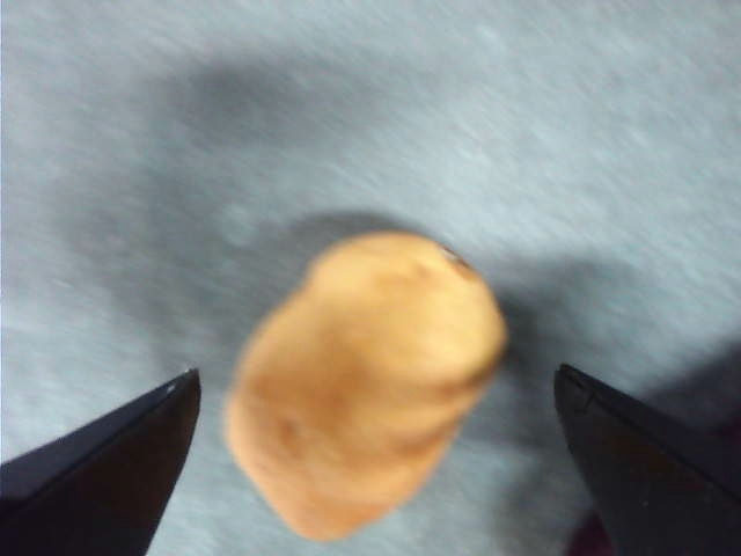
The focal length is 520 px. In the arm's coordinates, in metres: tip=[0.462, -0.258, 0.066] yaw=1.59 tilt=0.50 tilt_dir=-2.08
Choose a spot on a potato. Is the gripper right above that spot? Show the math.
Potato: at (364, 381)
Where the gripper would land: (378, 385)
Error right in the picture ≈ -0.003 m
Error up in the picture ≈ 0.001 m
Picture right, in the arm's axes = (cos(yaw), sin(yaw)) = (cos(1.59), sin(1.59)) = (-0.019, 1.000)
Picture up, in the arm's axes = (-sin(yaw), cos(yaw)) = (-1.000, -0.019)
Move = error right * picture right + error up * picture up = -0.003 * (-0.019, 1.000) + 0.001 * (-1.000, -0.019) = (-0.001, -0.003) m
New position = tip + move = (0.462, -0.258) + (-0.001, -0.003) = (0.461, -0.261) m
Distance to move = sqrt((-0.001)^2 + (-0.003)^2) = 0.003 m
Lined up (within 0.02 m)? 0.003 < 0.02, so yes
